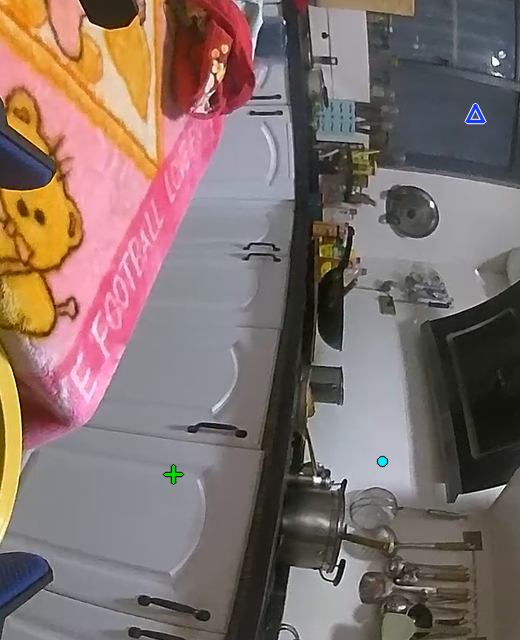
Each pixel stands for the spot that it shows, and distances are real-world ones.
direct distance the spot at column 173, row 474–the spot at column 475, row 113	239 cm.
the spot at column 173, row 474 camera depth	86 cm.
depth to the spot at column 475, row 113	211 cm.
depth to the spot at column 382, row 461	151 cm.
